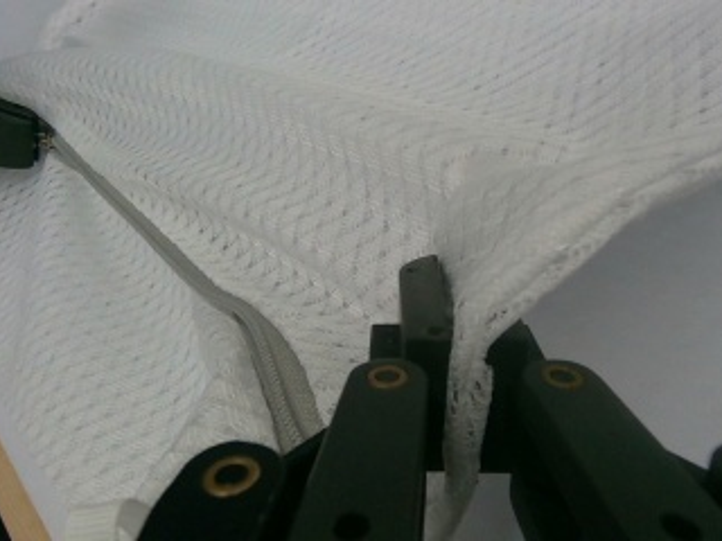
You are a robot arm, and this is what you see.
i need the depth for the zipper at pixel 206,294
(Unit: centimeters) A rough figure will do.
About 18 centimeters.
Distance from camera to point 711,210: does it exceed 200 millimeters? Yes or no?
No.
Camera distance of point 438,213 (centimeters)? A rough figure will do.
The depth is 14 centimeters.
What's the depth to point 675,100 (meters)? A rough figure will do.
Maybe 0.12 meters.
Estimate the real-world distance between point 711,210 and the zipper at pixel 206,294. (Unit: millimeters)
Around 158 millimeters, point to point.
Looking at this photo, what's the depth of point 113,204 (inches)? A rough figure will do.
9 inches or so.
